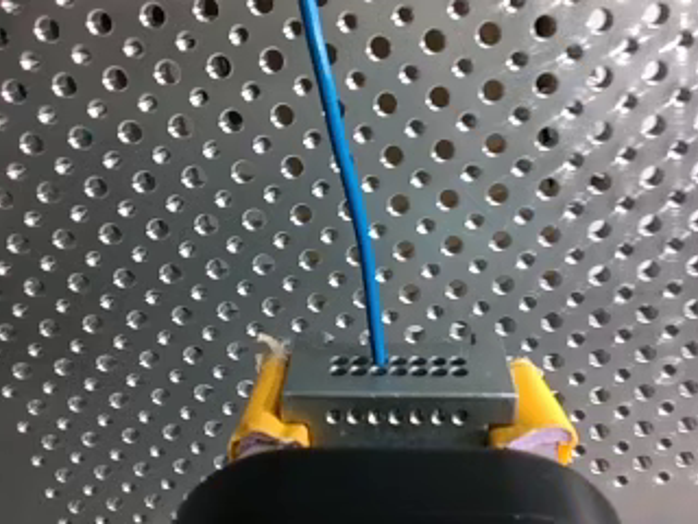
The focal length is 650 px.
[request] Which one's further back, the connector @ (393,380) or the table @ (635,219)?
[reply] the table
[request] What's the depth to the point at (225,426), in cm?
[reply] 31.3 cm
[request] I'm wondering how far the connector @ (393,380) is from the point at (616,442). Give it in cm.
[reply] 22.0 cm
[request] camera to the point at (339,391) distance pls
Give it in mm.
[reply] 123 mm
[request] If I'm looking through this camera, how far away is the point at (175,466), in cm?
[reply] 32.5 cm
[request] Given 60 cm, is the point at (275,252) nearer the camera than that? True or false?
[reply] true
